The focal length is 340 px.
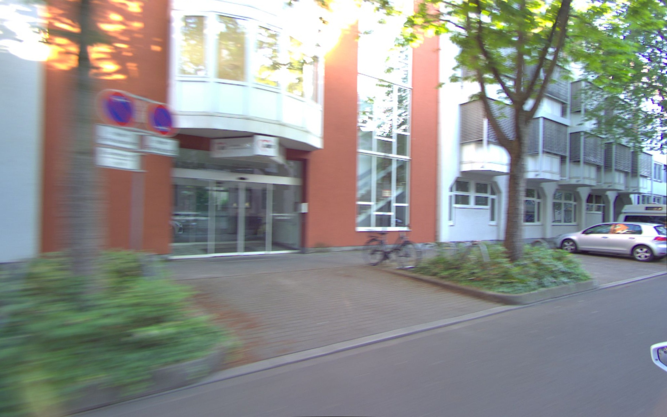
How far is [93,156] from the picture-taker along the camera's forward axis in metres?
3.45

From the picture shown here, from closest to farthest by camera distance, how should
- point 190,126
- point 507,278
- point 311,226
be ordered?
point 507,278, point 190,126, point 311,226

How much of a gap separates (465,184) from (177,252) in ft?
42.5

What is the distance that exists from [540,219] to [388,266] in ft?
51.9

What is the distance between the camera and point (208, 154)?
1144 centimetres

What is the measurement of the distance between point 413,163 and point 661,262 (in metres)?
9.68

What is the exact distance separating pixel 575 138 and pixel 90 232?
2359cm

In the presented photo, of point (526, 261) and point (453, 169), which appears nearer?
point (526, 261)

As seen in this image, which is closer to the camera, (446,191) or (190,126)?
(190,126)

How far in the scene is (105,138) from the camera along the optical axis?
5.58 metres

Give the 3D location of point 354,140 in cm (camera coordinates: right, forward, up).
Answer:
(68, 1258, 251)

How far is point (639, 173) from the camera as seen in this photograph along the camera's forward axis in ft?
85.0

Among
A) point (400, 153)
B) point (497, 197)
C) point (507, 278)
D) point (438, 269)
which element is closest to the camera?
point (507, 278)

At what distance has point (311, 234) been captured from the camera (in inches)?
458

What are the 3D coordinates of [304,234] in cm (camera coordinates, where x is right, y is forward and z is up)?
(-107, 1154, -77)

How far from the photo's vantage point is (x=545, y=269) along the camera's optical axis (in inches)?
295

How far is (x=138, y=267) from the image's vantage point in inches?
176

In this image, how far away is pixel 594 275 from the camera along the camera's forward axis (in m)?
9.22

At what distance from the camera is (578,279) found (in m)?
7.68

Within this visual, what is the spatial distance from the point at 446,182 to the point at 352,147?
5.11 meters

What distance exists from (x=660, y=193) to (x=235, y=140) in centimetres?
4115

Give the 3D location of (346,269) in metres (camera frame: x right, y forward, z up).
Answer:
(0.26, 8.44, -1.40)
